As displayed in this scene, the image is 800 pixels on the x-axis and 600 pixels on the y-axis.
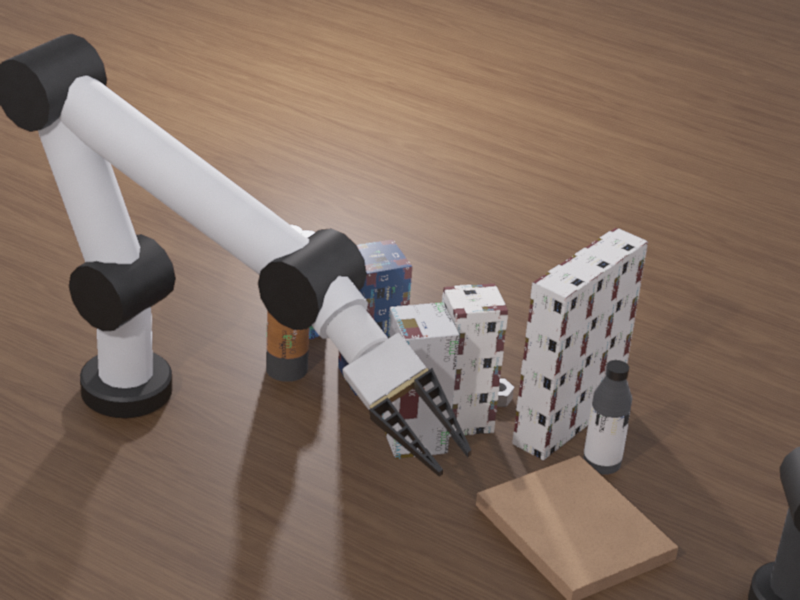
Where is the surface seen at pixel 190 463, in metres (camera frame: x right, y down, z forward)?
(-0.276, 0.215, 2.132)

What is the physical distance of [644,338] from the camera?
244.4 cm

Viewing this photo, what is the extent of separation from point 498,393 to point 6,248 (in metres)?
0.83

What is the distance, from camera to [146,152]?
6.638 feet

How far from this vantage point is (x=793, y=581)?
1.91 m

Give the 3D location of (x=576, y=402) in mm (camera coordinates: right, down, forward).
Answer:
(239, 139, 2192)

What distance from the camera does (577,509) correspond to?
2.07 metres

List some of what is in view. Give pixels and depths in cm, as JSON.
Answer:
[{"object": "box", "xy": [576, 528], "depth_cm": 203.7}]

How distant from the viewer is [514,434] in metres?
2.20

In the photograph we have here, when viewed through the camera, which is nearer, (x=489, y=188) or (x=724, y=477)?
(x=724, y=477)

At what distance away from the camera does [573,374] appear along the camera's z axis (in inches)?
84.58

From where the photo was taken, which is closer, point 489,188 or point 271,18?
point 489,188

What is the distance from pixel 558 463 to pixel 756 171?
0.99 metres

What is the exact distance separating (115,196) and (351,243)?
31.5 centimetres

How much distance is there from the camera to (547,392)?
2.13 metres

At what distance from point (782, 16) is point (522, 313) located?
1386 mm

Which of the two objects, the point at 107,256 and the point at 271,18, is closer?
the point at 107,256

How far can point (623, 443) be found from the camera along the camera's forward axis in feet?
7.06
